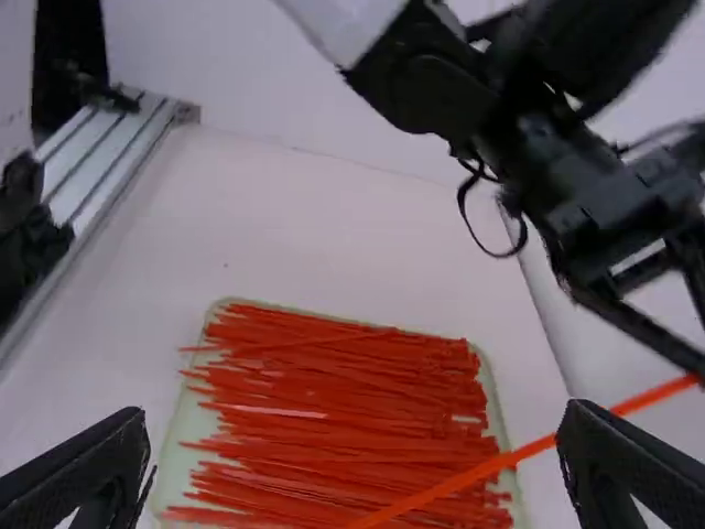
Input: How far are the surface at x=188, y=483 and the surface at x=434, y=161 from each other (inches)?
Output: ~28 inches
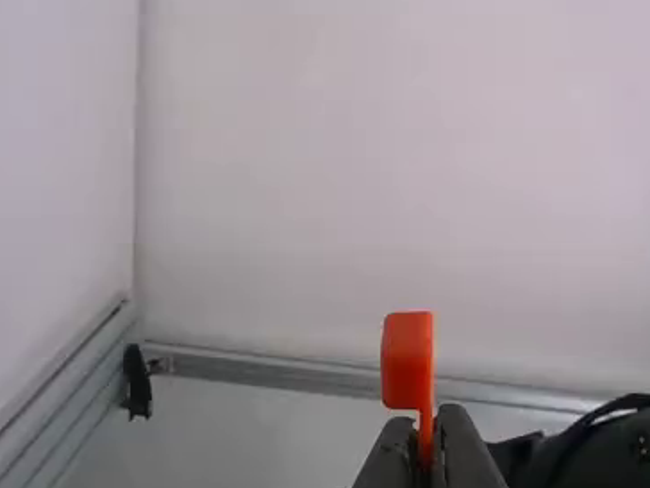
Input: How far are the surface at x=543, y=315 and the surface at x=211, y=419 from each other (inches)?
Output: ~19 inches
